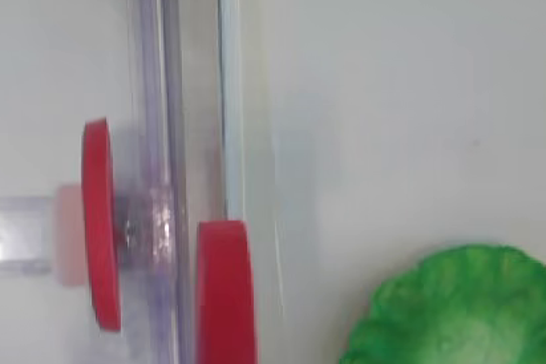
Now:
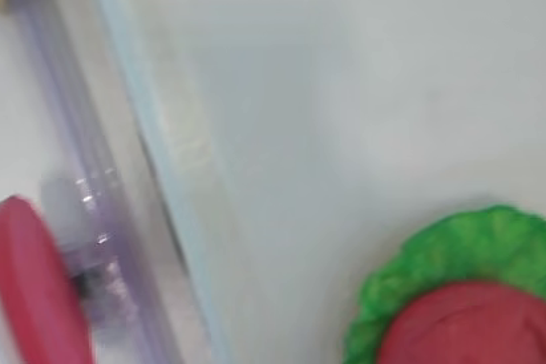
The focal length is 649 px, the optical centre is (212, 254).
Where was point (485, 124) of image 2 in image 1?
[508, 177]
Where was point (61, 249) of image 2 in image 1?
[115, 193]
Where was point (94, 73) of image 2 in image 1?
[186, 45]
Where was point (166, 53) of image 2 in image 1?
[252, 44]
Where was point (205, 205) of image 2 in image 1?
[251, 186]
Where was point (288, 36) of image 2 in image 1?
[360, 58]
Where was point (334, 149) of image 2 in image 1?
[375, 166]
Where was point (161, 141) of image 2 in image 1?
[228, 119]
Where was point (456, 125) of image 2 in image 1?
[483, 172]
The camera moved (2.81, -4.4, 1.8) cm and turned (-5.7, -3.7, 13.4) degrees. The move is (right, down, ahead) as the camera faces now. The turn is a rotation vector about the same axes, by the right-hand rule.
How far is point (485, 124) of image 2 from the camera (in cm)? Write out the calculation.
Match in image 1: (508, 177)
Lens distortion: small
Without the rotation = (508, 177) rotated by (5.7, 3.7, -13.4) degrees = (532, 32)
Disparity in y = 32 − 124 = -92 px
Pixels from centre = 32 − 254 = -222 px
Depth = (focal length × move down − pixels from centre × move ahead) ÷ disparity = (649 × (-4.4) − (-222) × 1.8) ÷ (-92) = (-2855.6 − (-399.6)) ÷ (-92) = -2456 ÷ (-92) = 26.7 cm
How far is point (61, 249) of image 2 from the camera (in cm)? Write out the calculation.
Match in image 1: (115, 193)
Lens distortion: small
Without the rotation = (115, 193) rotated by (5.7, 3.7, -13.4) degrees = (137, 148)
Disparity in y = 148 − 249 = -101 px
Pixels from centre = 148 − 254 = -106 px
Depth = (focal length × move down − pixels from centre × move ahead) ÷ disparity = (649 × (-4.4) − (-106) × 1.8) ÷ (-101) = (-2855.6 − (-190.8)) ÷ (-101) = -2664.8 ÷ (-101) = 26.4 cm
